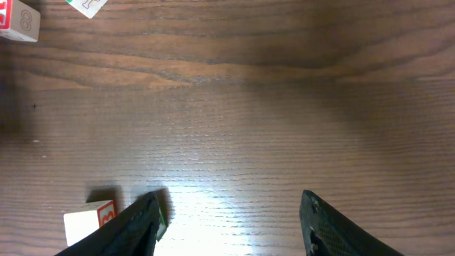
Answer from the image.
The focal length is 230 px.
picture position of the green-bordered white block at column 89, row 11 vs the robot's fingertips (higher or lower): higher
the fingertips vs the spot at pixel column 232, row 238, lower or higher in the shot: higher
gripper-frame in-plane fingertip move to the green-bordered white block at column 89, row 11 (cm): 13 left / 8 up
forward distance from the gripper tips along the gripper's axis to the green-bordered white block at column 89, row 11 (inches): 7
